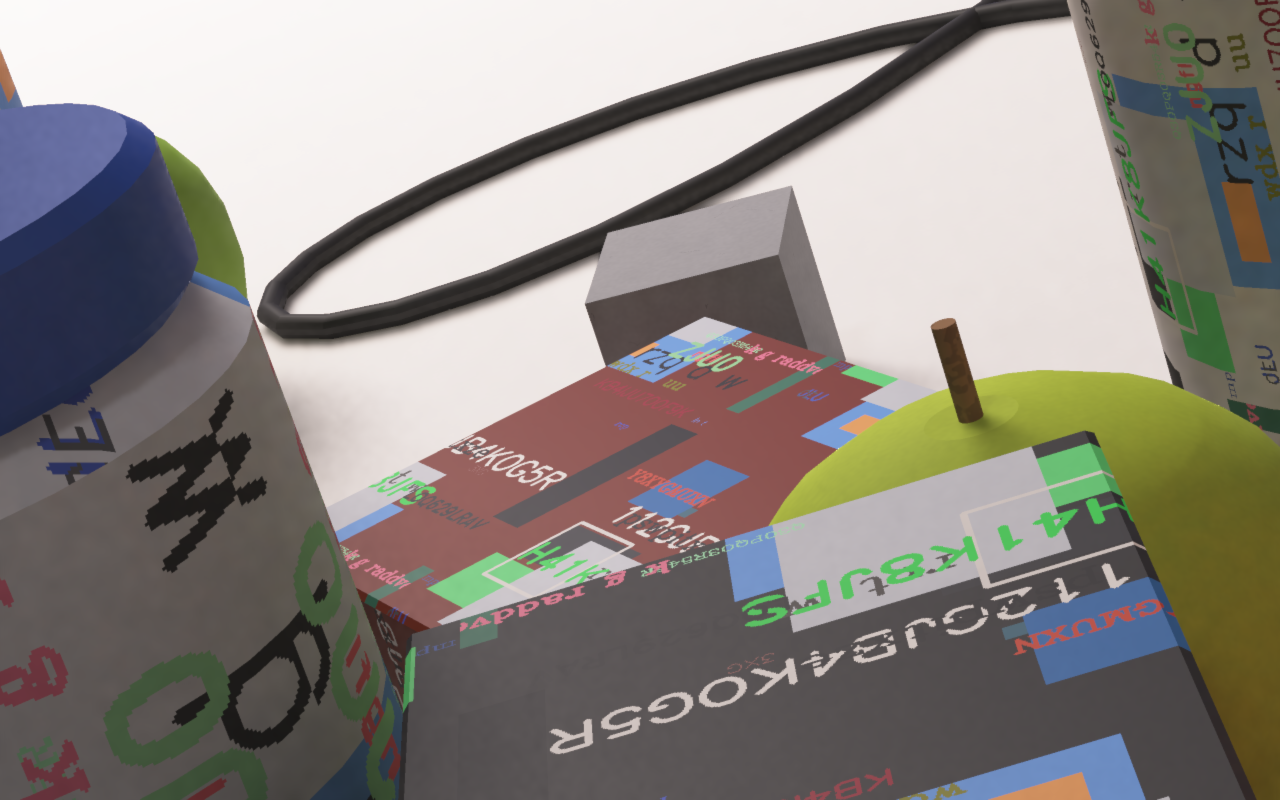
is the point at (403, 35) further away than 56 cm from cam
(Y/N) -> Y
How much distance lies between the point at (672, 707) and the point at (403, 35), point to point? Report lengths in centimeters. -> 54.5 cm
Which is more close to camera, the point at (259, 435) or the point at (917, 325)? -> the point at (259, 435)
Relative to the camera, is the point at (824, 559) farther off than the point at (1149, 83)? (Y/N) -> N
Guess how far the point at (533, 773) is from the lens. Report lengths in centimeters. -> 27.5 cm
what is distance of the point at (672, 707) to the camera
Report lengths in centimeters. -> 27.8 cm
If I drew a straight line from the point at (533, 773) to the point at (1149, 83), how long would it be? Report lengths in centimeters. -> 15.5 cm
